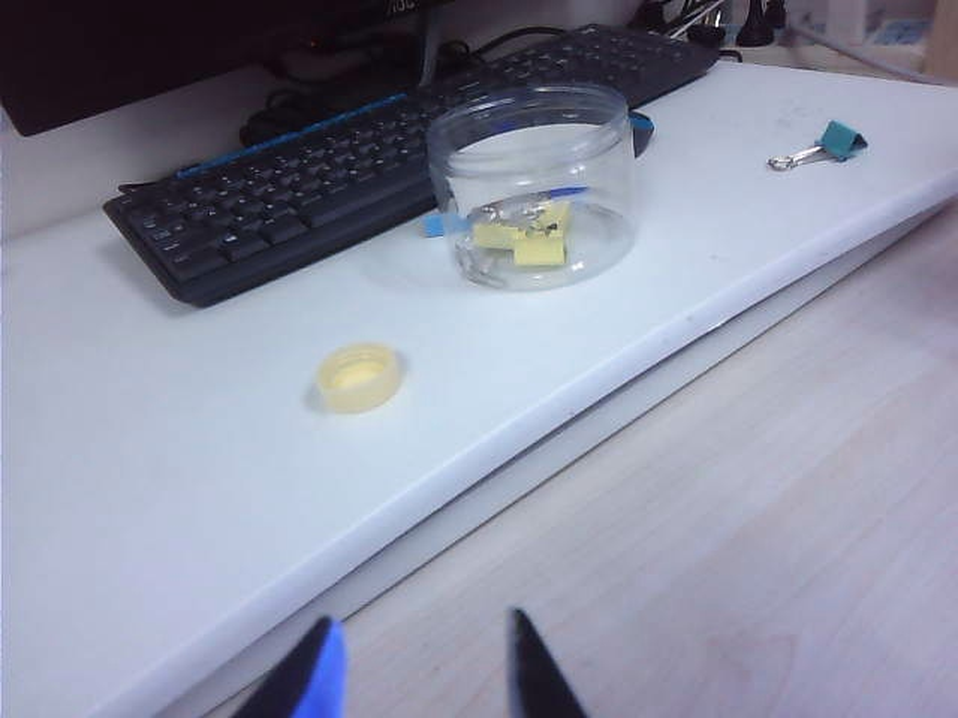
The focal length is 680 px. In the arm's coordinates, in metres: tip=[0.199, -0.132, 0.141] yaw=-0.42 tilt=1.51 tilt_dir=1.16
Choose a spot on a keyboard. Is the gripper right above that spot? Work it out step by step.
Keyboard: at (374, 166)
Going straight down, the gripper lands: below the image
Offset right in the image: about -0.075 m
Offset up in the image: about 0.373 m
Image right, in the arm's axes = (cos(yaw), sin(yaw)) = (cos(-0.42), sin(-0.42)) = (0.913, -0.408)
Image up, in the arm's axes = (-sin(yaw), cos(yaw)) = (0.408, 0.913)
Move = offset right * image right + offset up * image up = -0.075 * (0.913, -0.408) + 0.373 * (0.408, 0.913) = (0.084, 0.371) m
New position = tip + move = (0.199, -0.132) + (0.084, 0.371) = (0.283, 0.239) m
Distance to move = sqrt(0.084^2 + 0.371^2) = 0.380 m
Lined up (within 0.02 m)? 0.380 >= 0.02, so no
